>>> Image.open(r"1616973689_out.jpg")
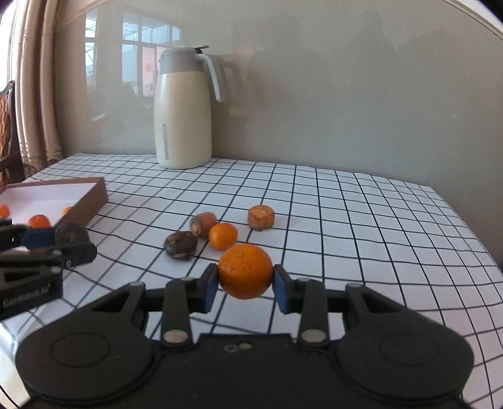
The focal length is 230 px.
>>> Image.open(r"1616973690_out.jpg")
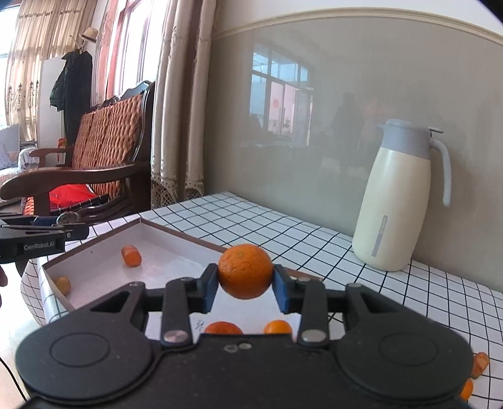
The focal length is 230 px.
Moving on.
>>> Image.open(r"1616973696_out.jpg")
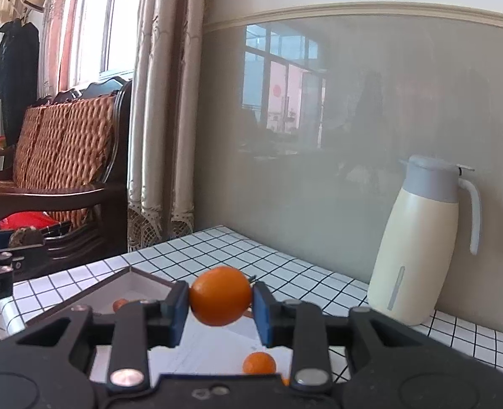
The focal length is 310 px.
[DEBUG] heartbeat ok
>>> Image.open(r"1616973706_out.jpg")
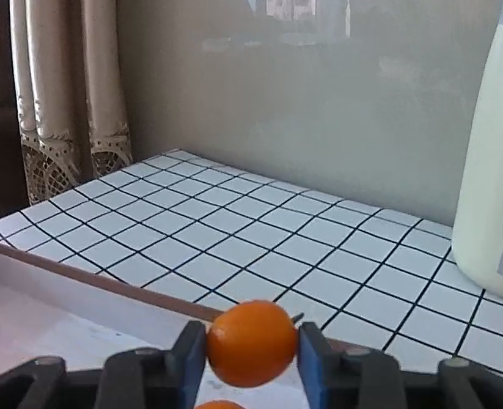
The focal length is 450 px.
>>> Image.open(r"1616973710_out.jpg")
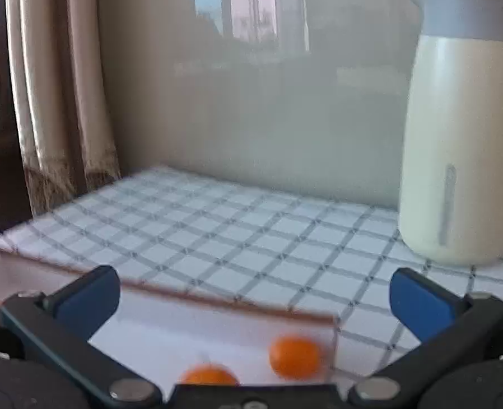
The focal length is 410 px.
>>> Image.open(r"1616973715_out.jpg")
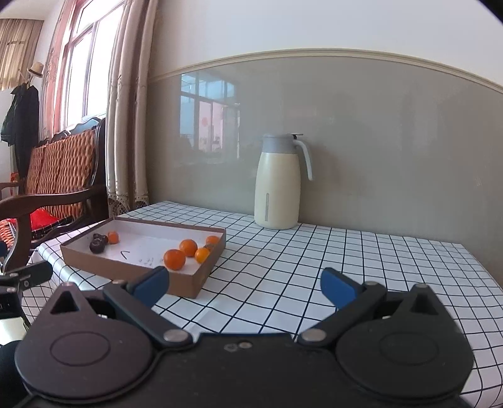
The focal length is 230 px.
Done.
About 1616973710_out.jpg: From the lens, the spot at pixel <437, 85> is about 13.1 inches away.
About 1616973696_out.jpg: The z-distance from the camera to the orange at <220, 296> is 4.9 inches.
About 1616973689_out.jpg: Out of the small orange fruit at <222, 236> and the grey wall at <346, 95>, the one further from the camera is the grey wall.
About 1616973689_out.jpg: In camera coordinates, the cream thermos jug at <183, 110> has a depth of 17.2 inches.
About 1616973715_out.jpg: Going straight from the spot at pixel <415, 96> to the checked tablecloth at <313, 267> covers 23.0 inches.
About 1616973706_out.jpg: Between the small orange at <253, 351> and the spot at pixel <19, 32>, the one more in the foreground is the small orange at <253, 351>.
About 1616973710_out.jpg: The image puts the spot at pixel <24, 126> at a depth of 26.6 inches.
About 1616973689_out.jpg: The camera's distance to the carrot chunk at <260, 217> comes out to 11.9 inches.
